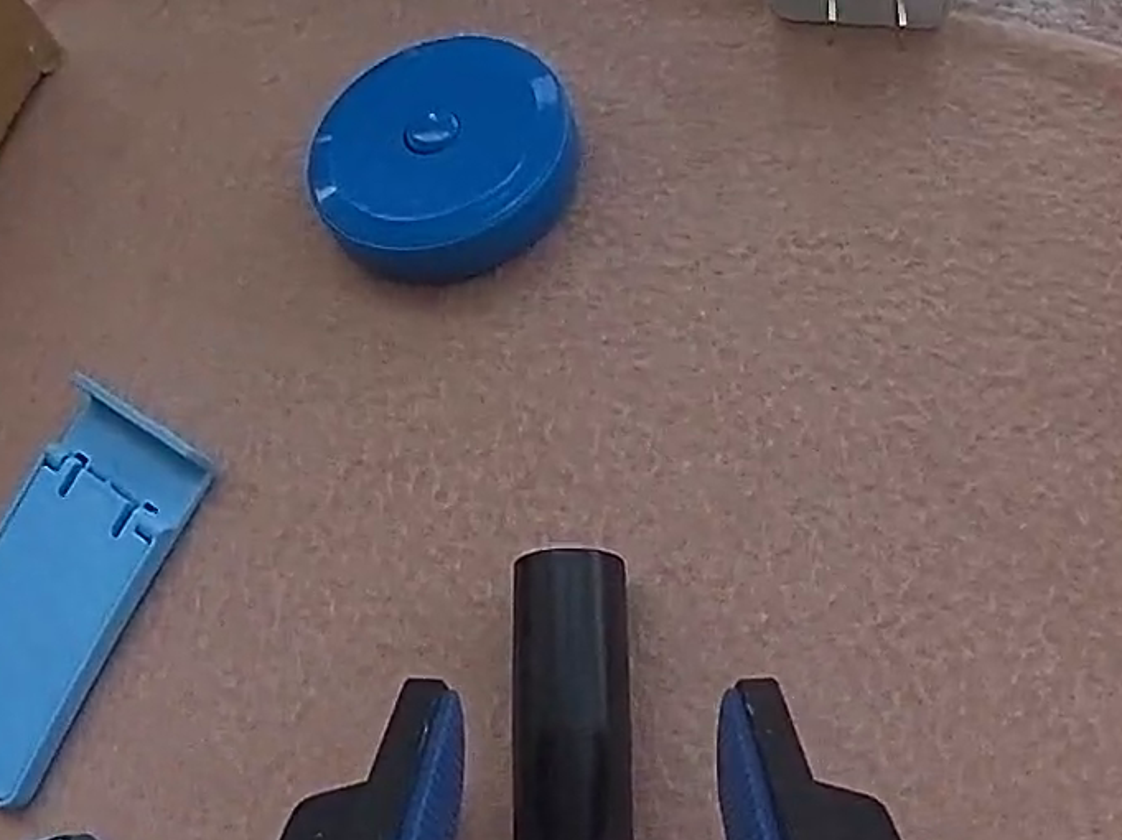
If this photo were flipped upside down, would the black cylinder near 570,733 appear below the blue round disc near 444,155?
No.
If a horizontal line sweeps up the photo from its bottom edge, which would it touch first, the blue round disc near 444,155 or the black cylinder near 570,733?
The black cylinder.
